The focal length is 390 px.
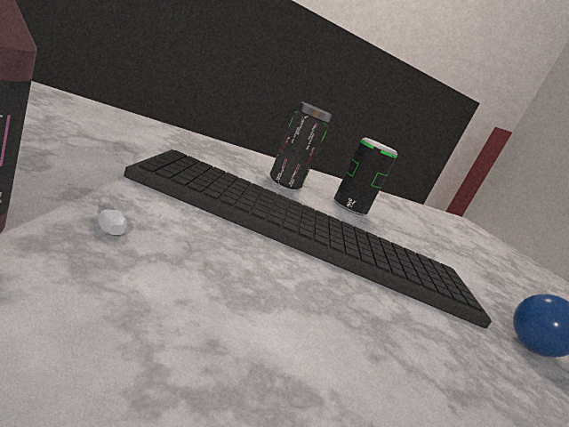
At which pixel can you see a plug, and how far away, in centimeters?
(111, 220), 29.8 centimeters

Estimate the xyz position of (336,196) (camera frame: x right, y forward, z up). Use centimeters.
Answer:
(9.2, 67.9, 3.1)

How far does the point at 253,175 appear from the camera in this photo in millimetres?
633

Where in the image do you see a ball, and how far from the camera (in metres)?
(543, 325), 0.399 metres

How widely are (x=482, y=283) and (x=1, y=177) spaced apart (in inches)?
23.91

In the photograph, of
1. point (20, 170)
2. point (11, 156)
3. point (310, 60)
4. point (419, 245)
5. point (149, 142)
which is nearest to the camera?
point (11, 156)

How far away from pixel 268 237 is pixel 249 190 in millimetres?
92

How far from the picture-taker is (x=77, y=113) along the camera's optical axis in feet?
1.840

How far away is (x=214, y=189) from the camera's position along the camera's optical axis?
0.443m

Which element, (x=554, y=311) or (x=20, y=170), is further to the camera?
(x=554, y=311)

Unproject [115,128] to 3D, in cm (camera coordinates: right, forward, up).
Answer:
(-24.8, 56.6, 12.4)

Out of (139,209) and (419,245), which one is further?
(419,245)

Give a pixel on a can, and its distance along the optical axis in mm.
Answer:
(364, 176), 641 mm

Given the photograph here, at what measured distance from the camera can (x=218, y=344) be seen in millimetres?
241

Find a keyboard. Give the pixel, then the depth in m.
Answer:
(308, 231), 0.441 m

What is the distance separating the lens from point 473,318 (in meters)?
0.428

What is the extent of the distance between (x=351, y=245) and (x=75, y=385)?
0.333m

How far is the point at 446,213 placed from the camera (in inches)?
41.87

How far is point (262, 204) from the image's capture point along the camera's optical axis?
465mm

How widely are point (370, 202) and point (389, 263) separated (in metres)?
0.226

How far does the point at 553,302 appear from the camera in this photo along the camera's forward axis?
407mm
